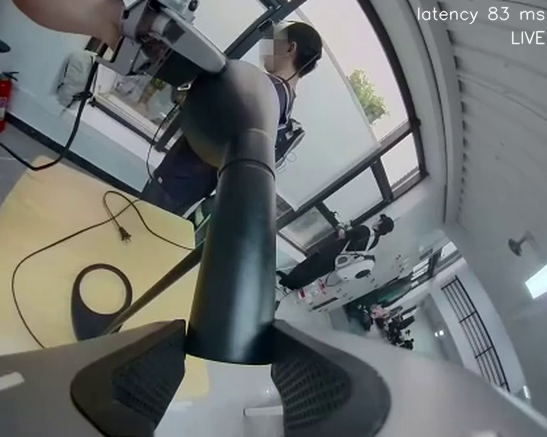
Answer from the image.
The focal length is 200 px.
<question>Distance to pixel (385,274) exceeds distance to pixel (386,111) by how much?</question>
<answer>approximately 2.5 ft</answer>
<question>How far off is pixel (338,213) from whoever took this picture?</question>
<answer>approximately 9.0 ft</answer>
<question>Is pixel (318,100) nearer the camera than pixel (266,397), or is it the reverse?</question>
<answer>pixel (266,397)</answer>
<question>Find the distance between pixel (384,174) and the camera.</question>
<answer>approximately 7.9 ft</answer>
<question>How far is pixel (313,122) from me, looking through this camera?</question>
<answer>approximately 5.9 ft</answer>
